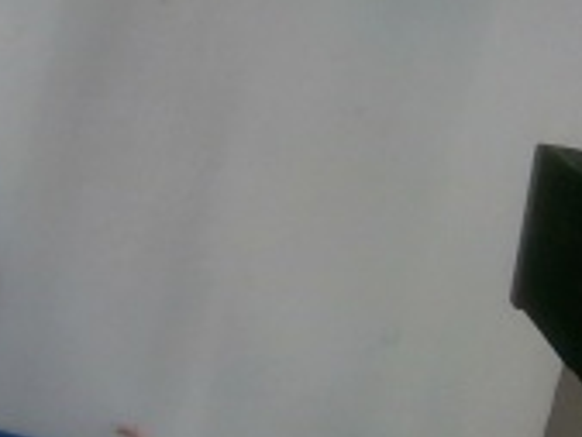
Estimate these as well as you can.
The range from the camera to pixel (1, 356) is 26.9 cm.
As the crow flies, pixel (273, 46) to pixel (321, 259) is 7.7 cm.
Between pixel (208, 56) and pixel (563, 94), the distance is 12.2 cm.
From where the picture was taken, pixel (321, 259) is about 27.2 cm away.
Pixel (80, 135) appears at a camera distance of 25.8 cm.
The distance between the camera and pixel (208, 56) comes out to 25.6 cm.
